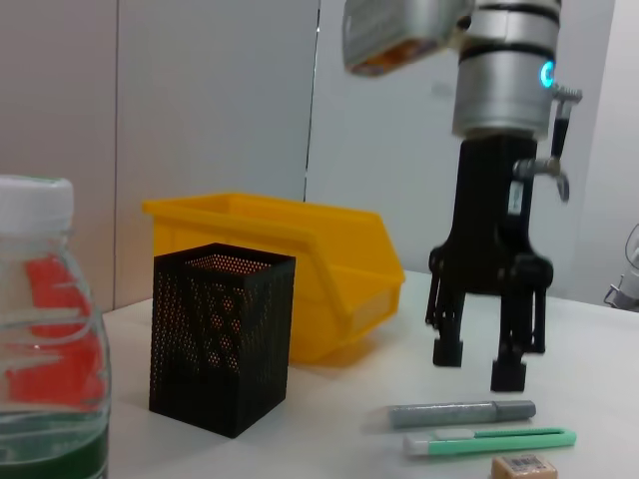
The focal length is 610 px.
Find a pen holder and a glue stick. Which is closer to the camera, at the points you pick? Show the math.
Pen holder: at (221, 334), depth ≈ 38.8 cm
Glue stick: at (462, 412), depth ≈ 43.6 cm
Compare the depths: 38.8 < 43.6
Closer to the camera: pen holder
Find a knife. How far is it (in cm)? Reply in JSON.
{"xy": [488, 441], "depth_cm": 39.9}
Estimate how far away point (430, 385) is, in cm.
50.2
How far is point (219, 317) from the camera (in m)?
0.386
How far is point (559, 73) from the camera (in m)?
0.785
